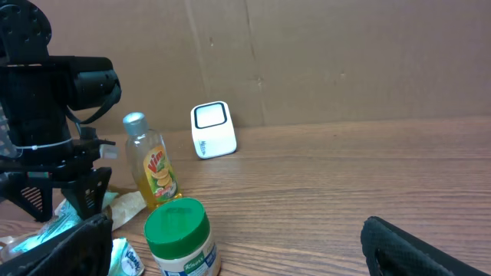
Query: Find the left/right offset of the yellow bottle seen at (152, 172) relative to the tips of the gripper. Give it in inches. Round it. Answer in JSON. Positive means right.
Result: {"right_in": -5}
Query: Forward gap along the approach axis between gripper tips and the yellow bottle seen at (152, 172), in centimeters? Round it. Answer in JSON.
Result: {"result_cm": 24}
